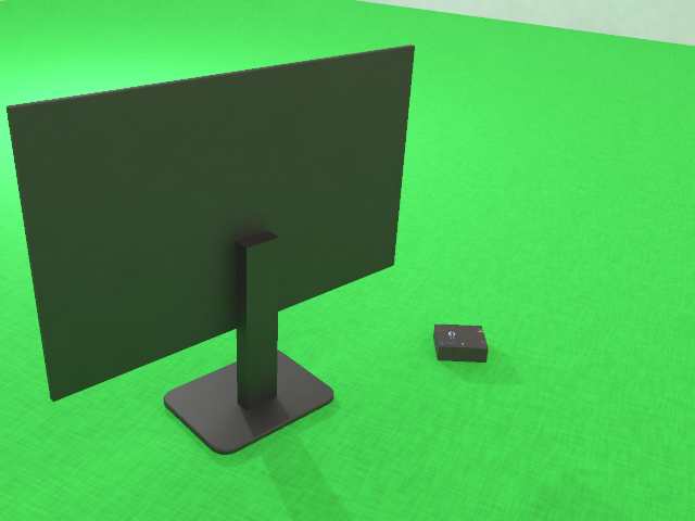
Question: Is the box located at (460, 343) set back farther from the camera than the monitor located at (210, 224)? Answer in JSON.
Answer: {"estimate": true}

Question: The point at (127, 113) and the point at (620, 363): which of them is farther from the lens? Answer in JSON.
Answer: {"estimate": "point at (620, 363)"}

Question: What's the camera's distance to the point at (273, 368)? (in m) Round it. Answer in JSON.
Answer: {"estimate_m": 1.14}

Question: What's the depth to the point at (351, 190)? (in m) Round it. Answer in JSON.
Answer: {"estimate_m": 1.15}

